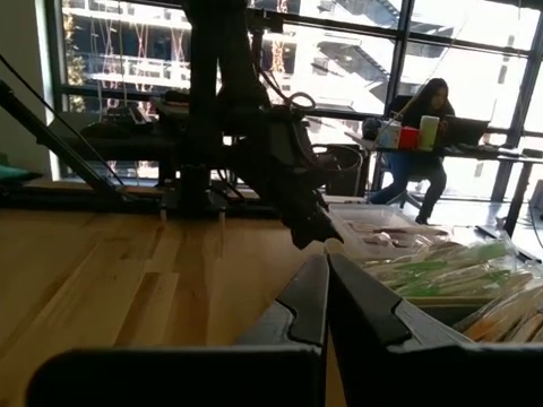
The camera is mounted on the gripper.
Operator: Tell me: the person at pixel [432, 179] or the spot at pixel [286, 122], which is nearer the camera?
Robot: spot at pixel [286, 122]
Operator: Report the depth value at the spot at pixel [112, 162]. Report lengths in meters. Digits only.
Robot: 1.0
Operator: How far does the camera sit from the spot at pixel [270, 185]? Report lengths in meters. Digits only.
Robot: 0.5
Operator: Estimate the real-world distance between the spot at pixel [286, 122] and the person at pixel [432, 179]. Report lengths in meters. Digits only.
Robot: 2.6
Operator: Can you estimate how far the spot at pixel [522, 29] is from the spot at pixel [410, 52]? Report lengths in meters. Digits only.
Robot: 1.2
